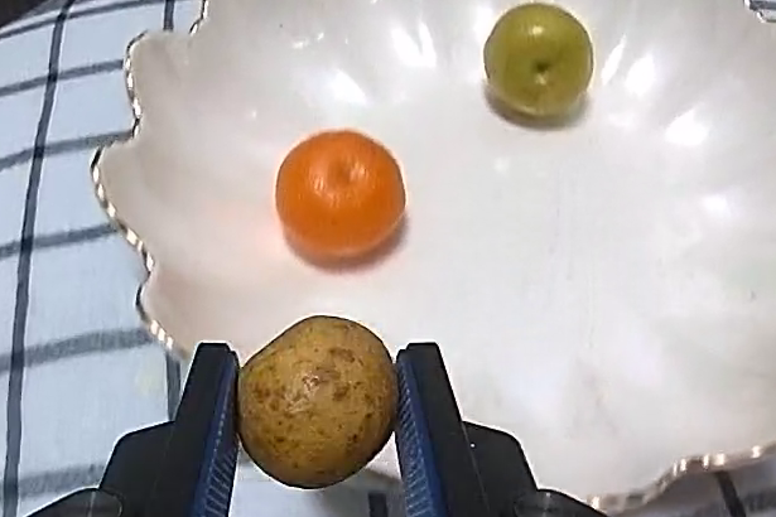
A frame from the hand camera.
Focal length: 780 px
Find the depth of the white scalloped bowl at 636,288. Use millimeters.

269mm

Width of the mandarin at 341,196 greater than 25mm?

yes

i need the depth for the green plum at 538,48
Use millimeters.

304mm

Quick one: the tan round fruit at 321,383 or the mandarin at 341,196, which is farther out from the camera?

the mandarin

